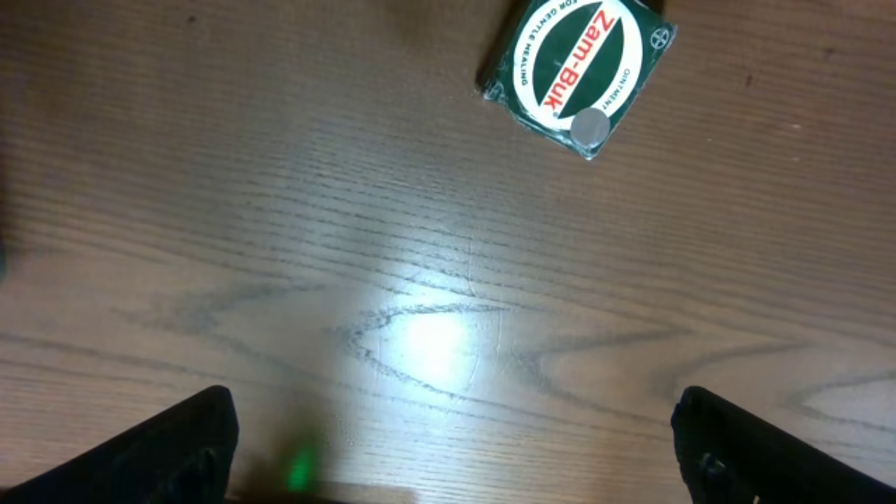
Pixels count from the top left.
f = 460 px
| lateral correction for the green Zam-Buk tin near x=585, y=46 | right |
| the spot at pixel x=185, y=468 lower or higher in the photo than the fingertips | lower |
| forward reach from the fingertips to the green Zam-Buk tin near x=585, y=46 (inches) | 5.3 |
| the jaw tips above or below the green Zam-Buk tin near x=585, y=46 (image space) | below |
